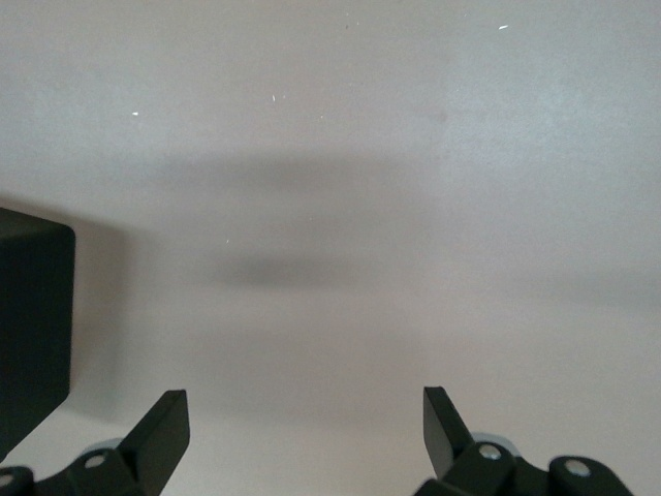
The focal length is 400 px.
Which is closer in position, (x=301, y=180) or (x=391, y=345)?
(x=301, y=180)

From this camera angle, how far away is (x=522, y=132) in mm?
331

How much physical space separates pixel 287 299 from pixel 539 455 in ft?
0.98

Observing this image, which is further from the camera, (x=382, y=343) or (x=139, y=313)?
(x=139, y=313)

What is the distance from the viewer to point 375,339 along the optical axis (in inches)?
15.56

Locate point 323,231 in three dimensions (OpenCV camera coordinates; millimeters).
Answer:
(-9, -17, 376)

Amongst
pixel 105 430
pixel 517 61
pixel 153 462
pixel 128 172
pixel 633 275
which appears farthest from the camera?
pixel 105 430

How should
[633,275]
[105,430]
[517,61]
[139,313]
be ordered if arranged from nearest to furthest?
[517,61] → [633,275] → [139,313] → [105,430]

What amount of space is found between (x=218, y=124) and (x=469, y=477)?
1.141 feet

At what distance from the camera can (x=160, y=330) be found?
0.43m

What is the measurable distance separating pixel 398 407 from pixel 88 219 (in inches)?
14.67

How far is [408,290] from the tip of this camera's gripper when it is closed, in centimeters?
23.1

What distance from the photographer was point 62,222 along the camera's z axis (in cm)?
41.2

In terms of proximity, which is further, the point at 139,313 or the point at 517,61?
the point at 139,313

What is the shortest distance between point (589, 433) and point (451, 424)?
36.7 cm

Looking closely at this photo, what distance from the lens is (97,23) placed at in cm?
35.8

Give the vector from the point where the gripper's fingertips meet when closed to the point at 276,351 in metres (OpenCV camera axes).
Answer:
(-0.048, 0.046, 0.251)

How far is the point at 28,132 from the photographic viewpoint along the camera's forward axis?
15.46 inches

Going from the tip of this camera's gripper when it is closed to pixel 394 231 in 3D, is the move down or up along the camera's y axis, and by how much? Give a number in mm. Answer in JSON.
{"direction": "up", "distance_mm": 76}

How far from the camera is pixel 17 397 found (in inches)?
14.81

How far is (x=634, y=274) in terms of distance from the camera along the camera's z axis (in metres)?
0.35

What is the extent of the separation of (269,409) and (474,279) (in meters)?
0.26

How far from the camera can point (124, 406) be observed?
46.0 cm

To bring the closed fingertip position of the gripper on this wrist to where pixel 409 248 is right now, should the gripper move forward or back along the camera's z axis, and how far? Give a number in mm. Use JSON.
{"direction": "forward", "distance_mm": 205}

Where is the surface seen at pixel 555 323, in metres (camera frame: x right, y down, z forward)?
(0.205, 0.069, 0.367)

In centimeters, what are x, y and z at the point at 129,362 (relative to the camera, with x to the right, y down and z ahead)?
(-22.7, 12.6, 44.4)

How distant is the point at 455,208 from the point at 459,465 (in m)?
0.28
